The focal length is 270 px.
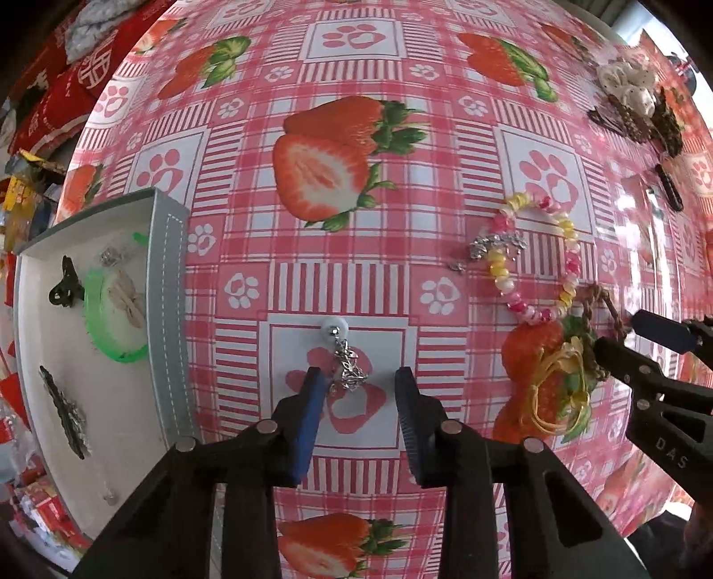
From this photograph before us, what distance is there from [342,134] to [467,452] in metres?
0.156

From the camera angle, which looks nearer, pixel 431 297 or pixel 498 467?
pixel 498 467

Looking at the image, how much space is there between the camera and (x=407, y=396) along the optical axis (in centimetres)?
9.6

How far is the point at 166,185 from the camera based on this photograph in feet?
0.440

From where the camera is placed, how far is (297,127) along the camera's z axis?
0.436ft

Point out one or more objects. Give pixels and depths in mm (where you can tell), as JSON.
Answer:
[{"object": "grey tray", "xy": [172, 311], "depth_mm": 117}, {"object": "silver drop earring", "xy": [344, 358], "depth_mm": 128}, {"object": "green ring", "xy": [105, 320]}]

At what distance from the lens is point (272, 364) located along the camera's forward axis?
12.9cm

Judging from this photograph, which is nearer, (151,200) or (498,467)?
(498,467)

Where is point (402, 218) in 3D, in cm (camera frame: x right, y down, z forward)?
(2.1, -4.2, 13.0)

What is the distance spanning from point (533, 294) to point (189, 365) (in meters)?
0.193

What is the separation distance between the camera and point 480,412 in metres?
0.127

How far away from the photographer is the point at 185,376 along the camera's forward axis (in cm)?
12.4

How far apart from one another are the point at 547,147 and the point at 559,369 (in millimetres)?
143

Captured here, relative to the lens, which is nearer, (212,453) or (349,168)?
(212,453)

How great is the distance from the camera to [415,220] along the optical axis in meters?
0.129

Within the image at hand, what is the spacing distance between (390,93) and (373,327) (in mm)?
141

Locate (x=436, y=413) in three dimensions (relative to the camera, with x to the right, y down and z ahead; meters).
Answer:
(0.026, 0.036, 0.084)

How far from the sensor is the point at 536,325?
127 millimetres
